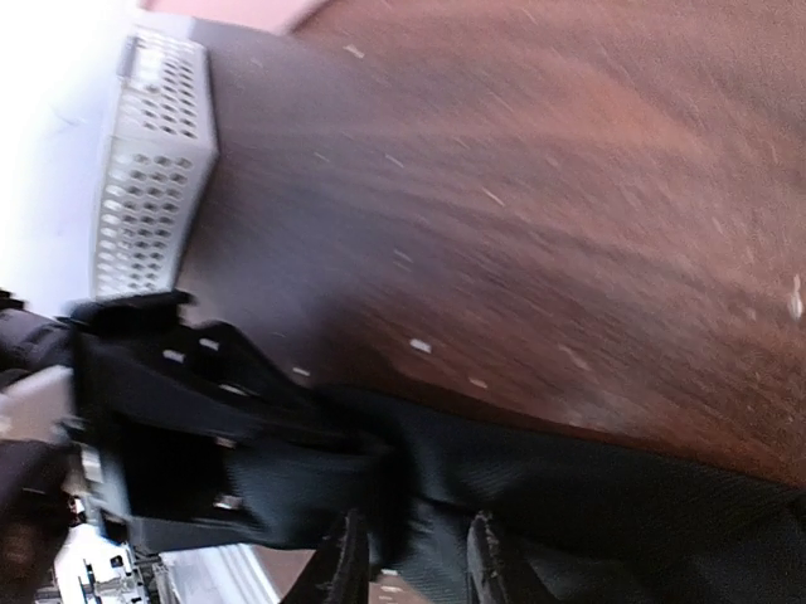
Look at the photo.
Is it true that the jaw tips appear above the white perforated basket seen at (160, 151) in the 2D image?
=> No.
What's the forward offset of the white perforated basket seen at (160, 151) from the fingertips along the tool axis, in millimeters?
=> 202 mm forward.
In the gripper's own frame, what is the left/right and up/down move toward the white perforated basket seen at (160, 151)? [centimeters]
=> It's 17.2 cm left and 8.1 cm up.
